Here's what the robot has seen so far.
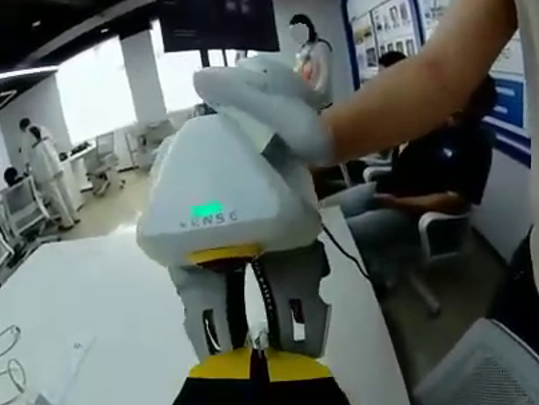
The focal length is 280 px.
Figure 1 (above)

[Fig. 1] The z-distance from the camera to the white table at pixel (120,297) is 0.58 meters.
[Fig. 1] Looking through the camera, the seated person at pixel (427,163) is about 1.04 meters away.
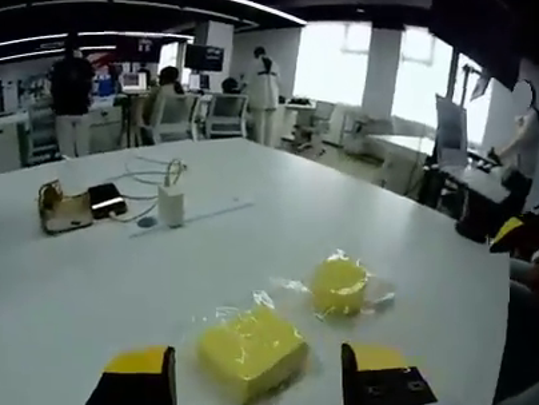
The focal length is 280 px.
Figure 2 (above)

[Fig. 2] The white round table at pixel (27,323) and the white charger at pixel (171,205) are 0.31 meters apart.
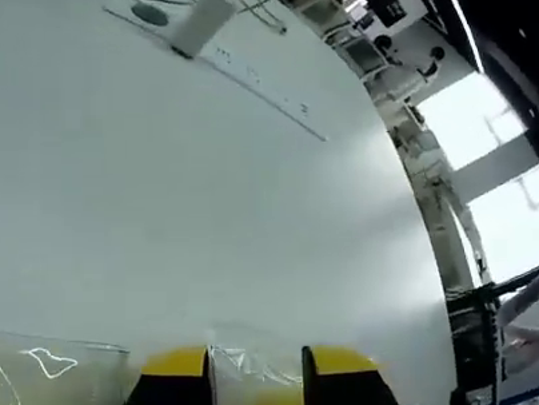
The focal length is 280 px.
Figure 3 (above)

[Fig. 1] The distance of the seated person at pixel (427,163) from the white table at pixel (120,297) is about 1.19 meters.
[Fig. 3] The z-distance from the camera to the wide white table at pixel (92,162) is 0.12 meters.
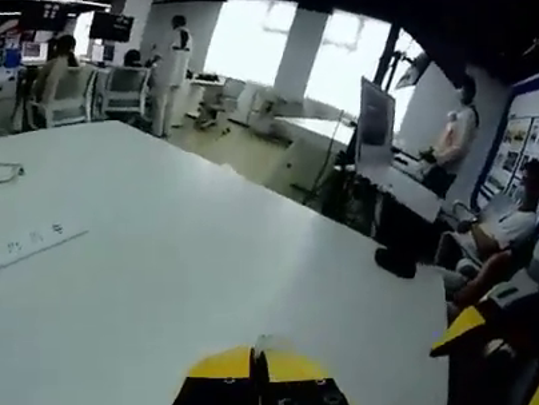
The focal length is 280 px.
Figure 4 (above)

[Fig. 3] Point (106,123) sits 0.14 meters from the camera.
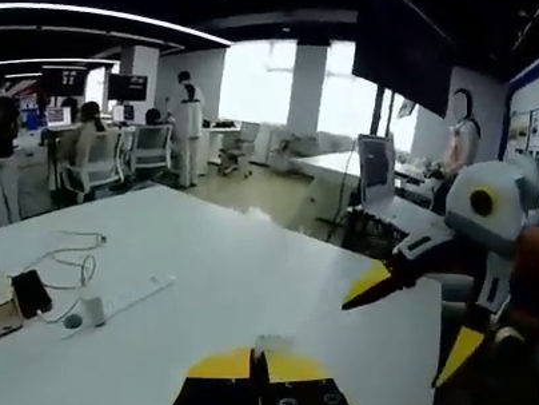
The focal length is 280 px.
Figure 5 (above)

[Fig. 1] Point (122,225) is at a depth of 2.80 meters.
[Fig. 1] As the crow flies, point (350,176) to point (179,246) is 1.78 meters.
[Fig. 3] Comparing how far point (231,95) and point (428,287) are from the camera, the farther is point (428,287).
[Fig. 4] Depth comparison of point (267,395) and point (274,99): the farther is point (274,99).
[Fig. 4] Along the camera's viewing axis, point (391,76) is 1.53 meters out.
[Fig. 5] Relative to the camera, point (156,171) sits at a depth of 3.37 meters.
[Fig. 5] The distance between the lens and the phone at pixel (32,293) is 0.41 meters.
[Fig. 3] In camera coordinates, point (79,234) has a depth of 0.10 meters.
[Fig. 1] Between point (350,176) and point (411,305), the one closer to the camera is point (411,305).
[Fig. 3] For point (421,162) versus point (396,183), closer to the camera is point (396,183).
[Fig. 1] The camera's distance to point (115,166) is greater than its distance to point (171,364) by 3.82 meters.
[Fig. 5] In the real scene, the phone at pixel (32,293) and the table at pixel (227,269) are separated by 0.47 meters, point to point.
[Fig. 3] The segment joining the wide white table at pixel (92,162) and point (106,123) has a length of 0.03 meters.
